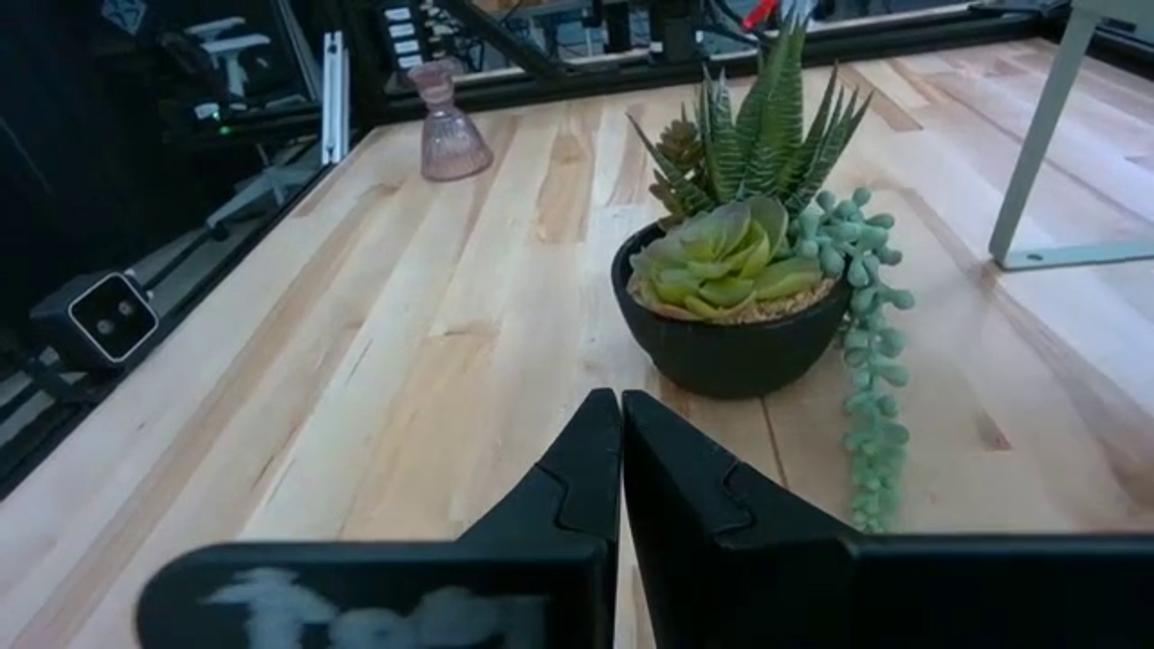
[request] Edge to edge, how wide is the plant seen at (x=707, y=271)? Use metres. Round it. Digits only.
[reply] 0.06
